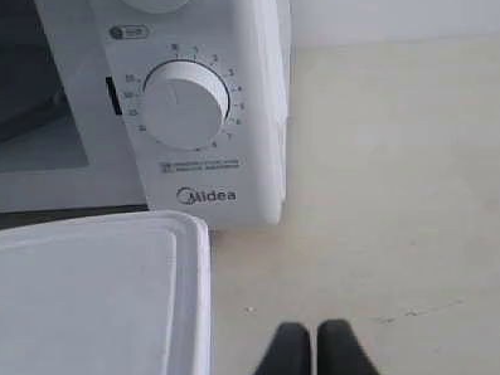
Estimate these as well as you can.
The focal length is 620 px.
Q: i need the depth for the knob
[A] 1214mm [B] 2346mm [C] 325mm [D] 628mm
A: C
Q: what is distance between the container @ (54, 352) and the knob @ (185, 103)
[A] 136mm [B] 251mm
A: A
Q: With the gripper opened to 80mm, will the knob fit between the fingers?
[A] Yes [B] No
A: A
